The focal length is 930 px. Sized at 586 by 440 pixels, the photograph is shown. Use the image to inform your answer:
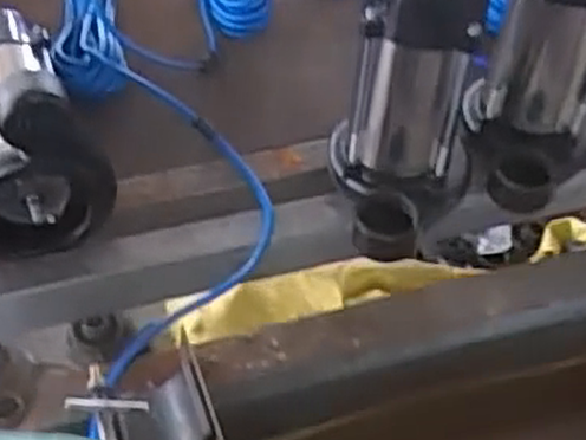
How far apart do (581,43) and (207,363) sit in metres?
0.389

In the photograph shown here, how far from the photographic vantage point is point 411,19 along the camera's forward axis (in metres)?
0.673

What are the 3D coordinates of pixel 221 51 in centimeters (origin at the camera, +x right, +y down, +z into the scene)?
(-7.3, -17.3, 95.2)

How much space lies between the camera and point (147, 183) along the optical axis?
0.812m

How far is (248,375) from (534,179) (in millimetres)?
284

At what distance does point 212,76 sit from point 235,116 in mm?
84

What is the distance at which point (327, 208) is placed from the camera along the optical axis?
2.565ft

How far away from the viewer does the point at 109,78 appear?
86.4 centimetres

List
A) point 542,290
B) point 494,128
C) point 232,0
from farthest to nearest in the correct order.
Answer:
1. point 232,0
2. point 494,128
3. point 542,290

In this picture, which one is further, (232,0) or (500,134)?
(232,0)

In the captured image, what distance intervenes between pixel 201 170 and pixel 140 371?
20.1cm

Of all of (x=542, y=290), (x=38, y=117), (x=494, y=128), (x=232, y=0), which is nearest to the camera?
(x=38, y=117)

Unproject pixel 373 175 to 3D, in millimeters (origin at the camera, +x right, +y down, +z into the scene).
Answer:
(67, -37, 786)

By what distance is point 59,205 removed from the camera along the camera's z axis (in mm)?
734

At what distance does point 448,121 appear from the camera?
29.32 inches

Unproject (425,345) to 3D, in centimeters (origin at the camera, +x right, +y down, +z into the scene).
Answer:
(10.2, 9.7, 73.8)

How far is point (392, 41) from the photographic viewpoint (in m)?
0.688

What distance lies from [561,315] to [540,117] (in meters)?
0.177

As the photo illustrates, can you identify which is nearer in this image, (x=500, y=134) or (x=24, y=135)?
(x=24, y=135)

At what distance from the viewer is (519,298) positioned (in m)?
0.749

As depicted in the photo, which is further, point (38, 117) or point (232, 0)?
point (232, 0)

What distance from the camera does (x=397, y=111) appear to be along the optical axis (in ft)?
2.445

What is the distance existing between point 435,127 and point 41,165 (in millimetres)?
310
